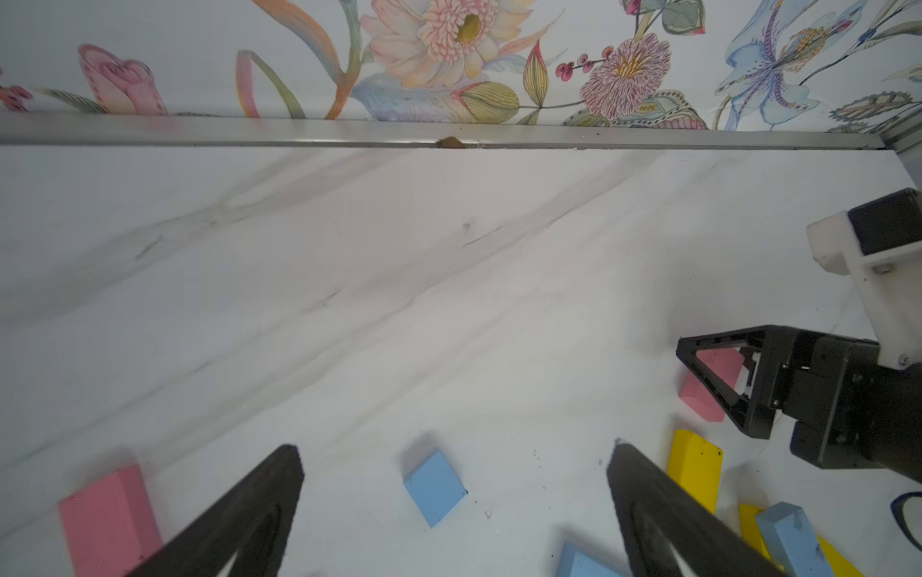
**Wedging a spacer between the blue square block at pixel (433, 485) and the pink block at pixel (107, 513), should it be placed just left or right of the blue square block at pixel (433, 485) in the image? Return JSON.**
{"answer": "left"}

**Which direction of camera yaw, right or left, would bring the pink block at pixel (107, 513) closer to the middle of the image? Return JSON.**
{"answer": "left"}

